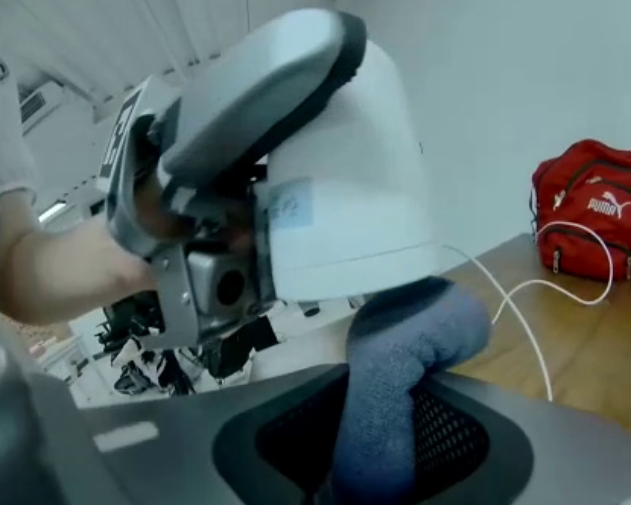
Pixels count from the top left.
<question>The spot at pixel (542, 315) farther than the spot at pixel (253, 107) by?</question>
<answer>19.2 centimetres</answer>
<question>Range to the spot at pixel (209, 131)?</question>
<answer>8.0 centimetres</answer>
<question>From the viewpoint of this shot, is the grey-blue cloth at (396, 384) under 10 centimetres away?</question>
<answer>yes</answer>
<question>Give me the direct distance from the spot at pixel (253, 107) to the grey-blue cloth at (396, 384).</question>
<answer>9.8 centimetres</answer>
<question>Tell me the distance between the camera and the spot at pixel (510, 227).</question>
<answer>70.3 centimetres</answer>
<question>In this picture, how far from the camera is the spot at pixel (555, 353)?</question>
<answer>18.8 centimetres</answer>
